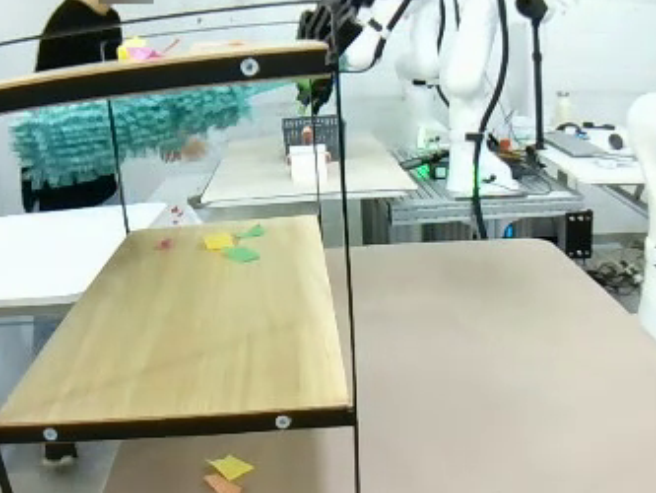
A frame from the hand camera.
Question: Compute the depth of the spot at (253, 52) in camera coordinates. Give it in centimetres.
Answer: It's roughly 30.7 centimetres from the lens.

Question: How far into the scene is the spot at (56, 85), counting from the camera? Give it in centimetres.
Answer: Its depth is about 30.3 centimetres.

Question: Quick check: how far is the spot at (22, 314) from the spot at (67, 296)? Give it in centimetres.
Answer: Around 8.1 centimetres.

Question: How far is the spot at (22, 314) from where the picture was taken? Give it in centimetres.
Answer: The depth is 103.3 centimetres.

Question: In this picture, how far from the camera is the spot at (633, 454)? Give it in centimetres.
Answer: Maybe 57.2 centimetres.

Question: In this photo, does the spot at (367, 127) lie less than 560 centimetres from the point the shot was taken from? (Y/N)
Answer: Y.

